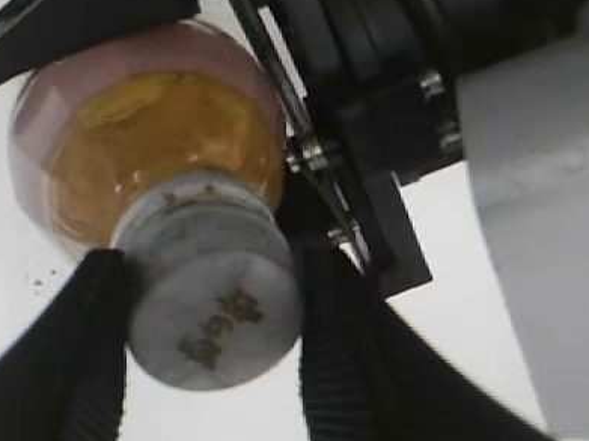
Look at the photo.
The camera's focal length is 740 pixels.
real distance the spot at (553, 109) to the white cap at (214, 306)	5.7 centimeters.
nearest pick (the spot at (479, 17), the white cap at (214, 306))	The white cap at (214, 306).
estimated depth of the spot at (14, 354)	8.6 centimeters.
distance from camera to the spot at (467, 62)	14.9 centimeters.
